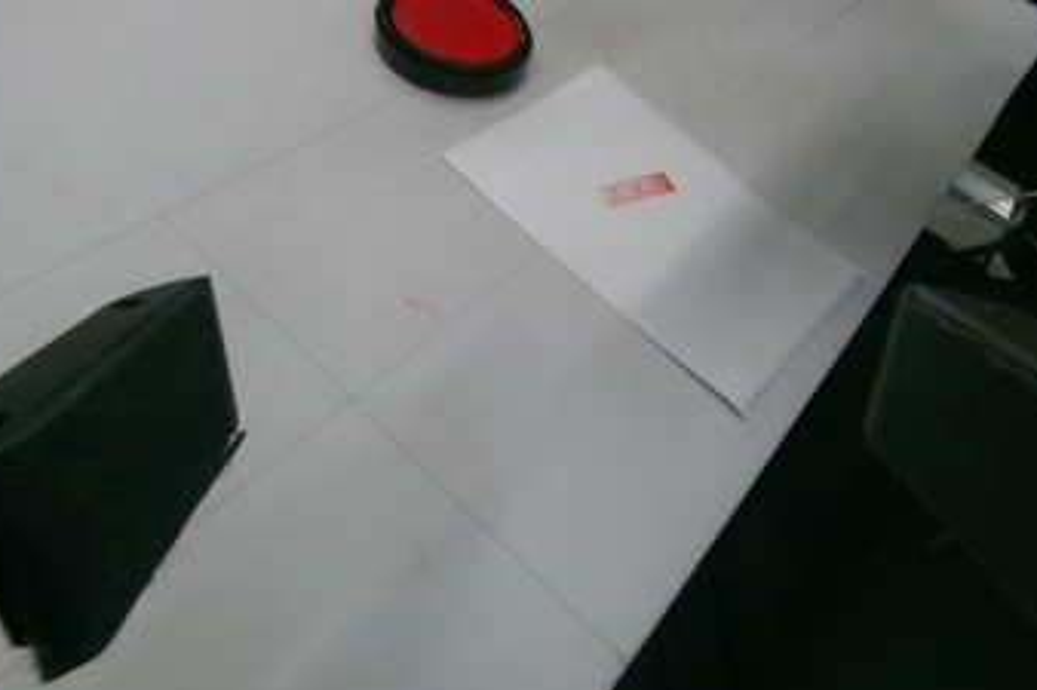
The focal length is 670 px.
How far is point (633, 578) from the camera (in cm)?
19.3
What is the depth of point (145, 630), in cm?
15.8
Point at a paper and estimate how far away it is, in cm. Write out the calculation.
Position in the image: (630, 203)
Edge pixels: (522, 111), (798, 341)
Size in the image = sqrt((798 - 522)^2 + (341 - 111)^2) = 359 px
Real size ≈ 14.9 cm
Distance = focal length * real size / size in the image = 670 * 14.9 / 359 = 27.8 cm
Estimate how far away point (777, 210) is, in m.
0.293
